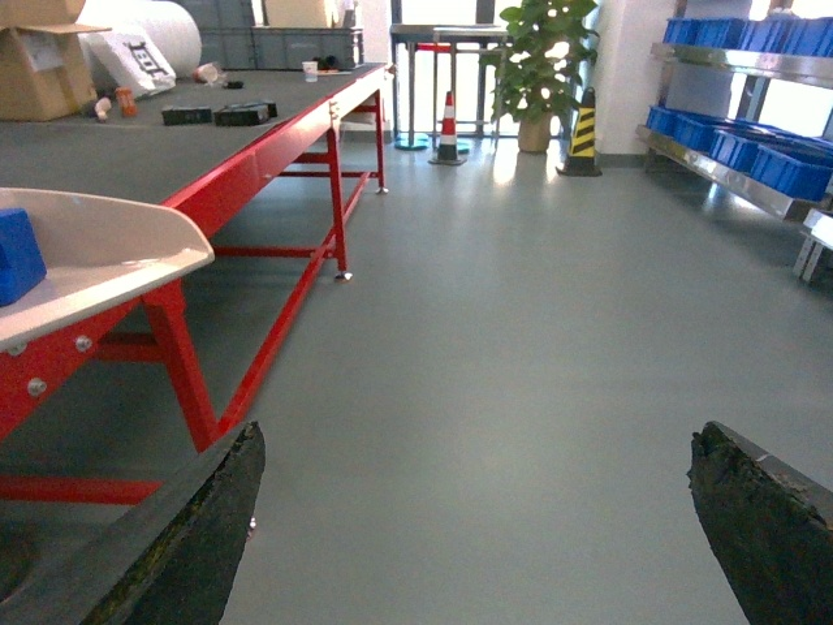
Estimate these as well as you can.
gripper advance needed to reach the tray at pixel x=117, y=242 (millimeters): 225
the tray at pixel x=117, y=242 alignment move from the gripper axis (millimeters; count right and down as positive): (-207, 50)
